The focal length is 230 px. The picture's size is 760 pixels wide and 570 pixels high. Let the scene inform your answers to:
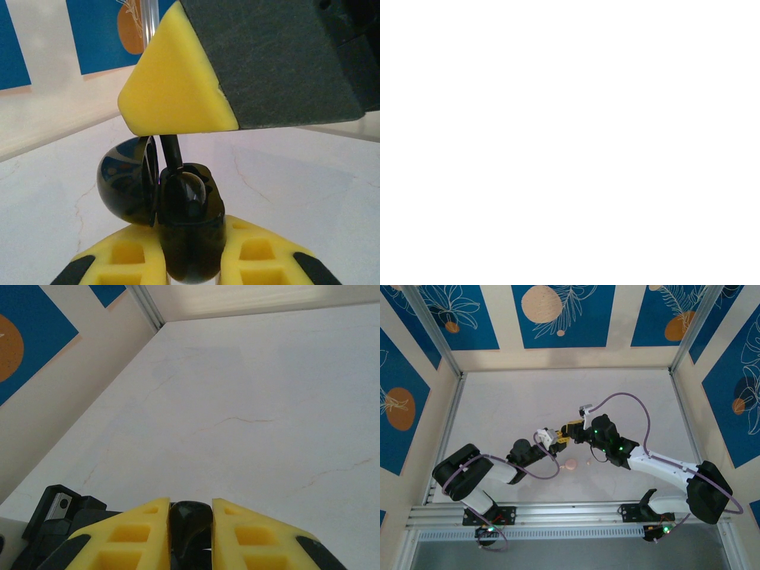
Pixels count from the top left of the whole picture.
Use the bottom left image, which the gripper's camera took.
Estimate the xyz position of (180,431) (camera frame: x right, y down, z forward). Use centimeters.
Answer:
(-1.4, 0.9, 41.3)

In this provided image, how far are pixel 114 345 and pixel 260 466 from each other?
1.947 feet

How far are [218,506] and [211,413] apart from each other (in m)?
0.330

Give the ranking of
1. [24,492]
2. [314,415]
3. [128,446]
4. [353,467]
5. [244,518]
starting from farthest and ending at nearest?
[24,492] → [128,446] → [314,415] → [353,467] → [244,518]

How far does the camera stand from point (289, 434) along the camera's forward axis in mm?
317

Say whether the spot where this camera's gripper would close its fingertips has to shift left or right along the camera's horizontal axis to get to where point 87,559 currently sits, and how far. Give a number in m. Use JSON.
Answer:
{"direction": "left", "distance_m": 0.025}

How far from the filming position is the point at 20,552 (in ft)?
0.432

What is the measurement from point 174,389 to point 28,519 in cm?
38.7

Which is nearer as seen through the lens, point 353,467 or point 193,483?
point 353,467

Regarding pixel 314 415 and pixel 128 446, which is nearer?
pixel 314 415

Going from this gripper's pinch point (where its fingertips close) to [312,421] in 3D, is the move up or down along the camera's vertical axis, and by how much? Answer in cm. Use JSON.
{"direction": "up", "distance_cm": 4.1}

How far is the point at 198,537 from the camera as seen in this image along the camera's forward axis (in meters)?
0.082

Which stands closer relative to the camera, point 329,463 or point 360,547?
point 360,547

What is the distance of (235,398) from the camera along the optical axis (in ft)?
1.321

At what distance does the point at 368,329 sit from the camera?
0.369 metres

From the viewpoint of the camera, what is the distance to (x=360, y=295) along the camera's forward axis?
423 millimetres

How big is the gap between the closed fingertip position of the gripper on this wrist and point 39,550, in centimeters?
9.5

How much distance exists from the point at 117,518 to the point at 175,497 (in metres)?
0.271

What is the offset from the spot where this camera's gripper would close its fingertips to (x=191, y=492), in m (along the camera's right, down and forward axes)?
(0.004, 0.058, 0.235)

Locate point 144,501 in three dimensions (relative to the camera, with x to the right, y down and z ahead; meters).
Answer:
(-0.066, 0.114, 0.354)

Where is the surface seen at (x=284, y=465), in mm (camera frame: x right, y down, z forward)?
(122, 50, 293)

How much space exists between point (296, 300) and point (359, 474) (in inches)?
15.82

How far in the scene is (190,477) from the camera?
0.345 metres

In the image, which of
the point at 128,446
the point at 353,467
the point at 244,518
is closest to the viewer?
the point at 244,518

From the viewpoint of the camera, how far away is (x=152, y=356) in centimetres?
63.8

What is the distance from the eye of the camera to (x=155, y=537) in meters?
0.063
